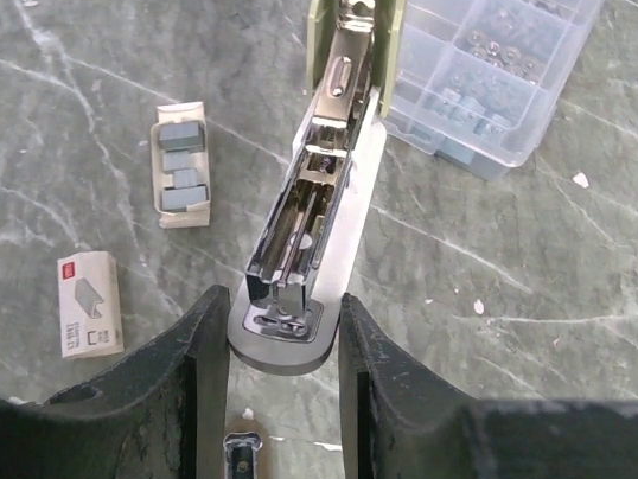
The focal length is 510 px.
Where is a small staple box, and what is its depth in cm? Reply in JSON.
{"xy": [89, 279], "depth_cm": 27.4}
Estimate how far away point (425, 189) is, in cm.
31.4
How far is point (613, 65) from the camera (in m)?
0.34
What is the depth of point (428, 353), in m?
0.28
